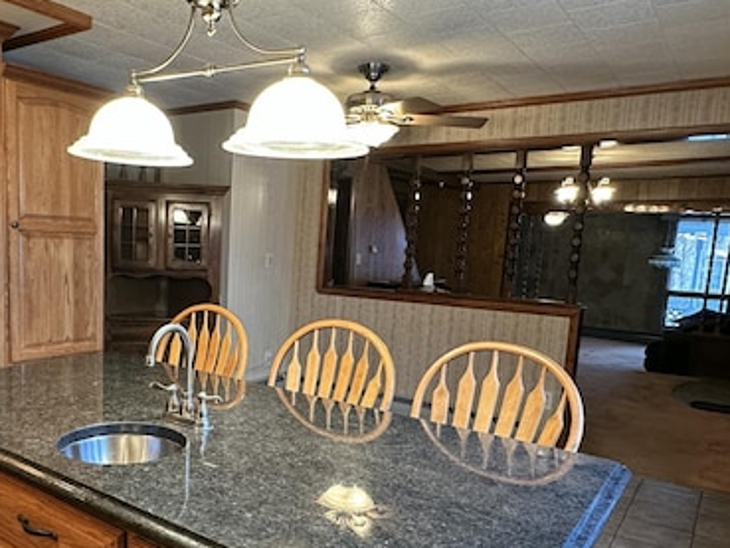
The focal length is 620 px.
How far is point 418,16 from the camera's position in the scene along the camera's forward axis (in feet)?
9.84

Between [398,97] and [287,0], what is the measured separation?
1.80 meters

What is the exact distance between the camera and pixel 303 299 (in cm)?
556

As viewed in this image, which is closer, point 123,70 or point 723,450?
point 123,70

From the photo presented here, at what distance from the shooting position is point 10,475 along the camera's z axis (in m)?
1.21

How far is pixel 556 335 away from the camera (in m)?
4.65

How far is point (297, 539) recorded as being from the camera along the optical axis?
98cm

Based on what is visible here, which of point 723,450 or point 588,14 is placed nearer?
point 588,14

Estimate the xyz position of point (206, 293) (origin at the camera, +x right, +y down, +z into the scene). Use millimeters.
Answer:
(-1276, 159, 4790)

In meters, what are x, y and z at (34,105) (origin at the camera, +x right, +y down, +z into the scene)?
(-1.76, -0.90, 3.11)

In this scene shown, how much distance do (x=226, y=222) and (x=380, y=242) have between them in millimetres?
2538

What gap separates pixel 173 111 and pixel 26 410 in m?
3.95

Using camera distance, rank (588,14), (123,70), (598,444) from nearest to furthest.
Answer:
(588,14), (123,70), (598,444)

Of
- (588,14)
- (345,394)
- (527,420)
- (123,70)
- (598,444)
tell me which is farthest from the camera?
(598,444)

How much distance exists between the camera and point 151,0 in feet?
9.07

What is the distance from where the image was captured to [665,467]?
14.4 feet

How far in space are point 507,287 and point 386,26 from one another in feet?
10.4

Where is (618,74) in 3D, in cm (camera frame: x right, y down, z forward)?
(142, -114, 400)

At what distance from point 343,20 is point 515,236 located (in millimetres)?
2887

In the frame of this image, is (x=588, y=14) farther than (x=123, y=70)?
No

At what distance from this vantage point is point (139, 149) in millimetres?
1561

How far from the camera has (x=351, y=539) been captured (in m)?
1.00

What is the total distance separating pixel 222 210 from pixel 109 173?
1.04m
